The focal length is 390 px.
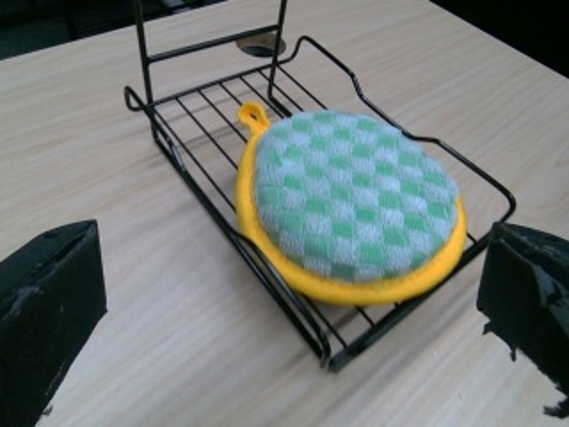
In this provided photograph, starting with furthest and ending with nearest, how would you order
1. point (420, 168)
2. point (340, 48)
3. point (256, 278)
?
point (340, 48) > point (256, 278) > point (420, 168)

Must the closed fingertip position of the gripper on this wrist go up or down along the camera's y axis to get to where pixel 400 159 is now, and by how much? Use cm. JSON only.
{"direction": "up", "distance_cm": 3.6}

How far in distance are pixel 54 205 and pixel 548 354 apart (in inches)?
9.93

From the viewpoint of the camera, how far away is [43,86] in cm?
29.3

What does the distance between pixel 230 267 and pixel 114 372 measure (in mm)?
82

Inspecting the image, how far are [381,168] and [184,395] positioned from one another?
0.15 metres

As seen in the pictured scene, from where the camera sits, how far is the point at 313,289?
17.8 centimetres

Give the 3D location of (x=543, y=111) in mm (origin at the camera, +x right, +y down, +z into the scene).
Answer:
(241, -96, 378)

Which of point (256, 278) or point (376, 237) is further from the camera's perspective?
point (256, 278)

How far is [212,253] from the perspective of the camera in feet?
0.76

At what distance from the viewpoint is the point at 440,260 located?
0.613ft

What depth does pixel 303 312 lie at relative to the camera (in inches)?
7.57

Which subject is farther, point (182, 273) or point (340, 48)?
point (340, 48)

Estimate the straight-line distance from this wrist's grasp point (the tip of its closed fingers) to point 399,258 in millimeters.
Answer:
79

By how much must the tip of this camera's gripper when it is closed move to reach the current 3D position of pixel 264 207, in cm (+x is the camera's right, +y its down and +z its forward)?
(-1.1, -1.1, 7.2)

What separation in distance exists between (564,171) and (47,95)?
42.0 centimetres

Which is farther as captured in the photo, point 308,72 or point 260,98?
point 308,72

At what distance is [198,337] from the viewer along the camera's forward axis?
0.20 m

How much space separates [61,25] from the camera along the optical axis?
1337mm

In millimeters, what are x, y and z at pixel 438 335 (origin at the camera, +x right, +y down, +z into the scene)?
(87, 70, 226)

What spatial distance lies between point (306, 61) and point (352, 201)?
0.23m

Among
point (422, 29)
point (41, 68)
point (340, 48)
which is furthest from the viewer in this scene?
point (422, 29)

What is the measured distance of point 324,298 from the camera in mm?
179

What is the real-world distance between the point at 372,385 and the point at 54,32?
5.176ft

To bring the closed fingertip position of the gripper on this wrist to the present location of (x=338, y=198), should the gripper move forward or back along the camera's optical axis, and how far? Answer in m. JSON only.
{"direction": "forward", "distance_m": 0.072}

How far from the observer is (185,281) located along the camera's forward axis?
0.714ft

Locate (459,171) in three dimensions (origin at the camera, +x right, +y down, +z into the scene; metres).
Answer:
(0.135, -0.032, 0.310)
